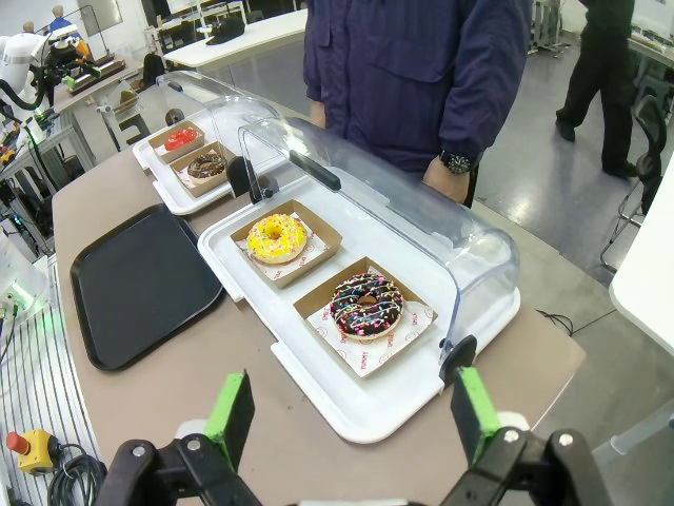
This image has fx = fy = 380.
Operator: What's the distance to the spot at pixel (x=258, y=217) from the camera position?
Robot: Approximately 63.4 centimetres
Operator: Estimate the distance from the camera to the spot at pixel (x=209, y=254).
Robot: Approximately 58.3 centimetres
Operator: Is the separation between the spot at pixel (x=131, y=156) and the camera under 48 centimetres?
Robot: No
